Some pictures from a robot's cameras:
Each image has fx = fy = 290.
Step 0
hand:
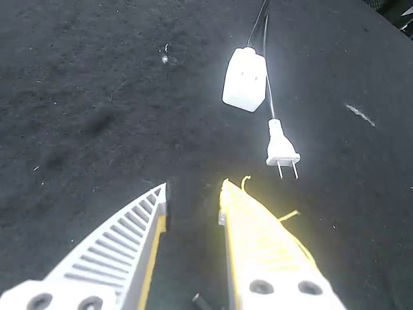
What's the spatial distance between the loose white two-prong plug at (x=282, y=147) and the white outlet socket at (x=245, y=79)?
Around 6 centimeters
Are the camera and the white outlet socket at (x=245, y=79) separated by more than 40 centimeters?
No
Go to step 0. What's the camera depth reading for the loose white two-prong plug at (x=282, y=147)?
Around 22 centimeters
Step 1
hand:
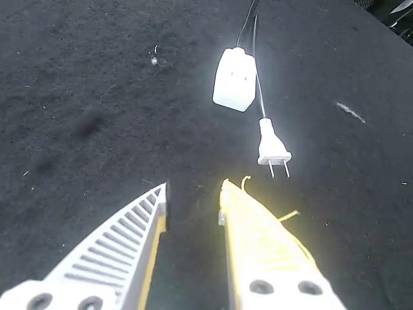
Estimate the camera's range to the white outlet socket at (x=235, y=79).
Around 23 centimeters
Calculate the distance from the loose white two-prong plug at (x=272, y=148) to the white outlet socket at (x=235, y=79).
Around 6 centimeters
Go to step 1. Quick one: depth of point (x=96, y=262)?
Around 9 centimeters
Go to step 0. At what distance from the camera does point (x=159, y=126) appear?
Around 22 centimeters
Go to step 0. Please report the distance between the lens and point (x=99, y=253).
Around 9 centimeters
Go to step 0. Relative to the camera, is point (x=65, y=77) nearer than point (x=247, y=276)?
No
